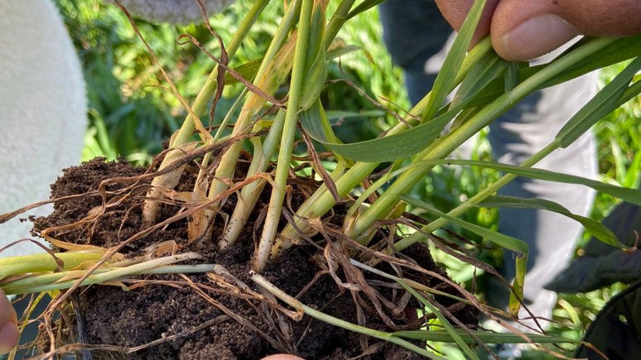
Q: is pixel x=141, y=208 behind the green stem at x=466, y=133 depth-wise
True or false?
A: True.
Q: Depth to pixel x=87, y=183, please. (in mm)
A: 178mm.
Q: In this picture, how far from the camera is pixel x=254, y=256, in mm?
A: 162mm.
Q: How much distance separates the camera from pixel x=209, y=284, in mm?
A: 158mm.
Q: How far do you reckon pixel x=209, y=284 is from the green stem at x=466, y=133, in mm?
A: 65mm.
